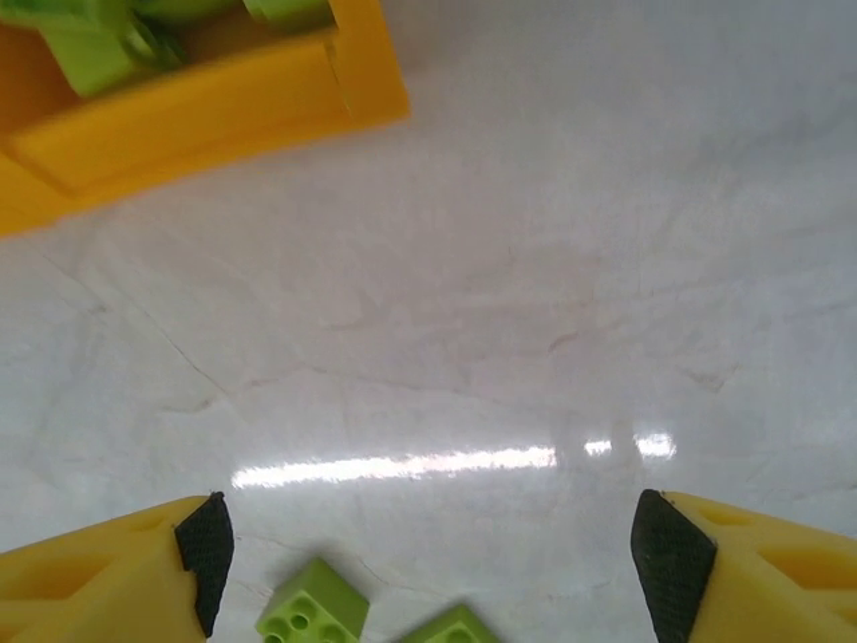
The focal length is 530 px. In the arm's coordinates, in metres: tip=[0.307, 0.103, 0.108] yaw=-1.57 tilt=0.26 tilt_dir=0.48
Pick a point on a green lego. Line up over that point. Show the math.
Green lego: pixel (312, 610)
Where the gripper would land: (462, 359)
Gap right in the image ≈ -0.058 m
Gap up in the image ≈ -0.099 m
Image right, in the arm's axes = (cos(yaw), sin(yaw)) = (cos(-1.57), sin(-1.57)) = (0.001, -1.000)
Image up, in the arm's axes = (-sin(yaw), cos(yaw)) = (1.000, 0.001)
Move = gap right × image right + gap up × image up = -0.058 × (0.001, -1.000) + (-0.099) × (1.000, 0.001) = (-0.099, 0.058) m
Target = tip + move = (0.307, 0.103) + (-0.099, 0.058) = (0.208, 0.161) m
Length of the move = √((-0.099)² + 0.058²) = 0.115 m
Lined up already (within 0.02 m)? 0.115 ≥ 0.02, so no
